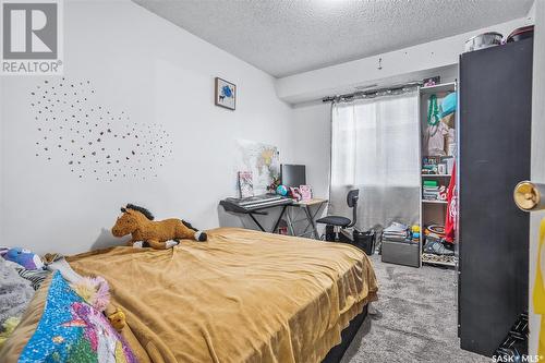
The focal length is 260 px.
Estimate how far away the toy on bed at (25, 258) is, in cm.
149.0
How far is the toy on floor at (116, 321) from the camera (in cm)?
84.8
